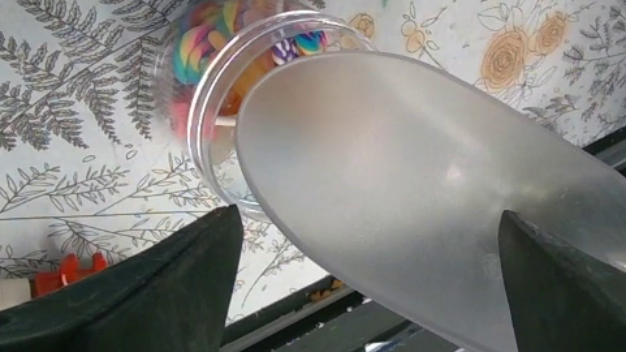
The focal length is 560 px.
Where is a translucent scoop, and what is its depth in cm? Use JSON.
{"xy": [389, 158], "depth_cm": 14.3}
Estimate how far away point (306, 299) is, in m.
0.358
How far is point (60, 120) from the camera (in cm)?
22.0
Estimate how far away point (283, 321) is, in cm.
35.4
